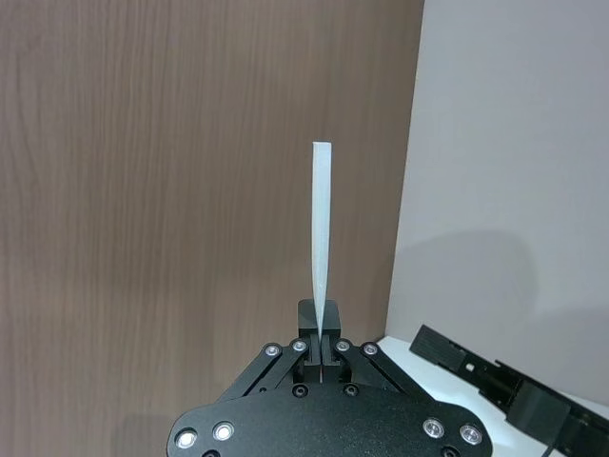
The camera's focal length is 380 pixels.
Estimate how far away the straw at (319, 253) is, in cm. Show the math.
True size ≈ 8.3 cm
Opposite edges: (318, 332), (322, 142)
Size in pixels = √((322 - 318)² + (332 - 142)²) = 190 px
Depth = focal length × true size / size in pixels = 380 × 8.3 / 190 = 16.6 cm
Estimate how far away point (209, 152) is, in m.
0.358
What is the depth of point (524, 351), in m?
0.648
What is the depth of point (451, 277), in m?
0.739
